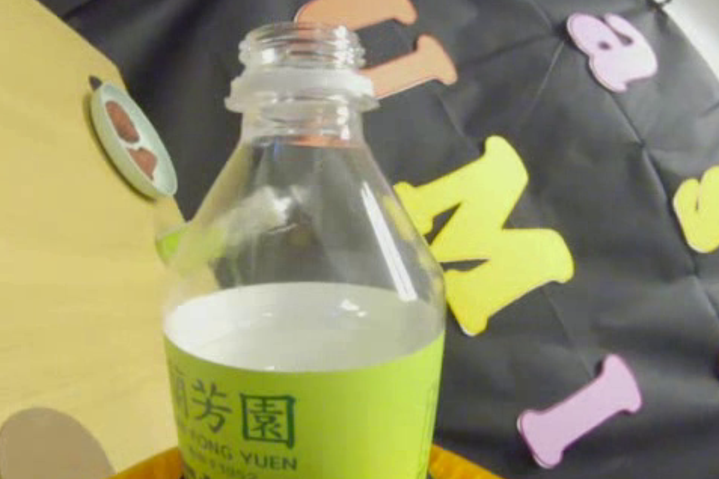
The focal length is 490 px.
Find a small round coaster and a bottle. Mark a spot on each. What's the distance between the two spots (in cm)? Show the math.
Small round coaster: pixel (53, 461), depth ~ 24.8 cm
Bottle: pixel (302, 288), depth ~ 9.1 cm
Difference in the image plane ~ 21.5 cm
Depth difference = 24.8 - 9.1 = 15.7 cm
Distance = sqrt(difference in the image plane**2 + depth difference**2) = sqrt(21.5**2 + 15.7**2) = 26.6 cm
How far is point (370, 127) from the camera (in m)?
0.89
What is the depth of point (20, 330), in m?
0.30
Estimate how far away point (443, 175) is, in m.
0.88
